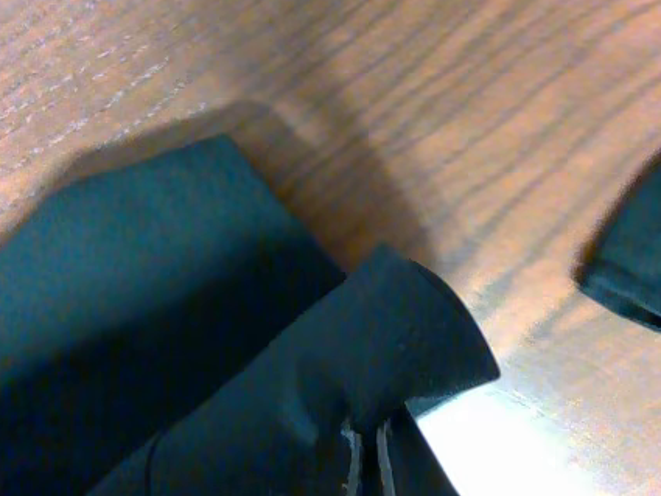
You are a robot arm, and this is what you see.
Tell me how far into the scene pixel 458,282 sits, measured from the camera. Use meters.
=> 0.181
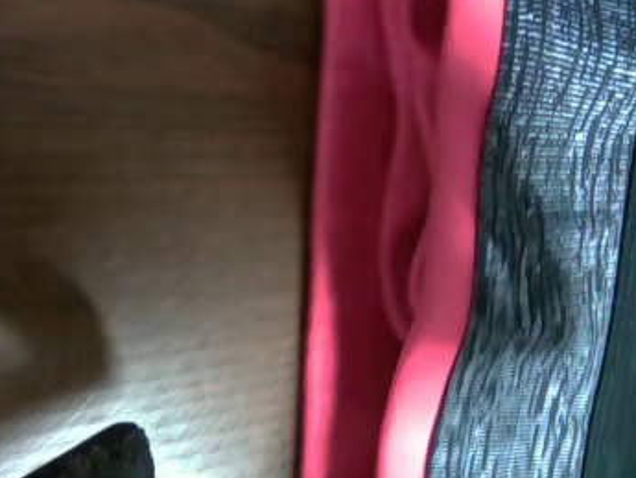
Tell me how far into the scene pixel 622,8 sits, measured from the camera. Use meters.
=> 0.099
